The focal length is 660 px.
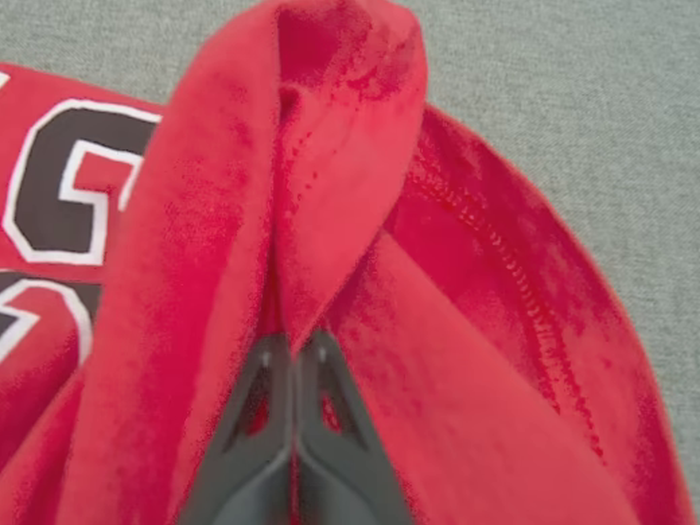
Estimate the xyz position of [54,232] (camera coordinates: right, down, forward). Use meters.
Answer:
(-0.063, -0.007, 0.136)

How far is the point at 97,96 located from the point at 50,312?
0.066m

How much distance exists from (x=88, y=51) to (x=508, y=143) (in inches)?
4.91

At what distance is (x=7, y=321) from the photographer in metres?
0.108

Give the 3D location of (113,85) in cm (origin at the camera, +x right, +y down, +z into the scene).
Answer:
(-6.7, -5.0, 18.3)

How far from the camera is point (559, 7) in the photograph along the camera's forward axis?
24.7 cm

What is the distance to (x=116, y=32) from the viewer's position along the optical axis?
0.646 feet

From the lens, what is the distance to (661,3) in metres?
0.262

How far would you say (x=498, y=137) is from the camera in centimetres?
19.9

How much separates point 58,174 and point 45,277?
26 millimetres

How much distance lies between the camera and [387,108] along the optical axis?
12.3 cm

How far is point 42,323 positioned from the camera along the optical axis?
0.110 m

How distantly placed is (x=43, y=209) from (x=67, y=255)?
13 mm

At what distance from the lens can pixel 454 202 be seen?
147 mm

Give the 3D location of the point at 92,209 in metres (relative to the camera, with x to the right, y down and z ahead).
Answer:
(-0.055, -0.011, 0.137)

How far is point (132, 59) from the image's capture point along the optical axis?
7.52 inches
